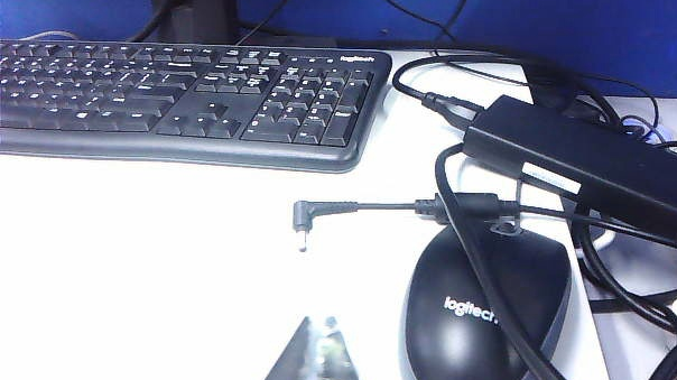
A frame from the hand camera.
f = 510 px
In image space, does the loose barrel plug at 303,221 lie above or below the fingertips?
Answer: Above
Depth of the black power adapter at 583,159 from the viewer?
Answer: 306 mm
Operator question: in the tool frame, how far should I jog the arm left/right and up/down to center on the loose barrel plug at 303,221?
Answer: Left 29 mm and down 113 mm
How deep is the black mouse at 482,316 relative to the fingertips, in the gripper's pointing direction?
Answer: 65 mm
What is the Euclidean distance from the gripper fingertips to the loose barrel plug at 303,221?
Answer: 191 mm
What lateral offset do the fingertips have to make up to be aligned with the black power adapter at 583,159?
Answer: Right 136 mm
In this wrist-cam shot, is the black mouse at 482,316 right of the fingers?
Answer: Yep
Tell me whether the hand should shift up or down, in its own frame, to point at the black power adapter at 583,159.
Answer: Down
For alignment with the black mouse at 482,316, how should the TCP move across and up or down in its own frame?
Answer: Right 52 mm and down 81 mm
